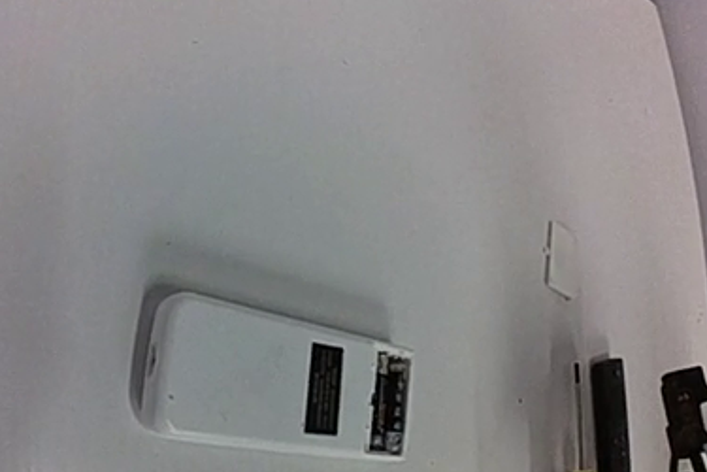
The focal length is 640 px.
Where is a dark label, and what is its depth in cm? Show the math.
Location: (321, 420)
Endpoints: (320, 433), (328, 346)
Size in pixels = sqrt((328 - 320)^2 + (433 - 346)^2) = 87 px
True size: about 3.6 cm
Depth = focal length * true size / size in pixels = 640 * 3.6 / 87 = 26.5 cm
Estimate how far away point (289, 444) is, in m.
0.252
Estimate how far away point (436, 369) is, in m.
0.336
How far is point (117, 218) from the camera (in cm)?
23.6
